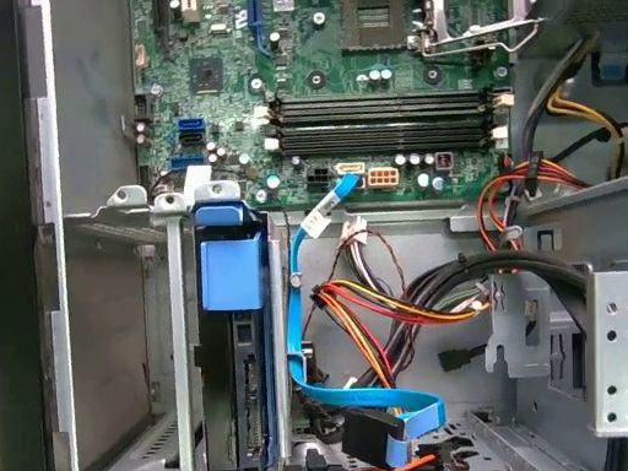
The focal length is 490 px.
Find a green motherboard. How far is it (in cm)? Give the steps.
Pixel: (290, 95)
Opposite edges: (136, 104), (491, 104)
Size in the image = 491 - 136 = 355 px
True size: about 22.6 cm
Depth = focal length * true size / size in the image = 490 * 22.6 / 355 = 31.2 cm
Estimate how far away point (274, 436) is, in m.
0.198
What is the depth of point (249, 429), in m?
0.191
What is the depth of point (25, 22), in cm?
16.8
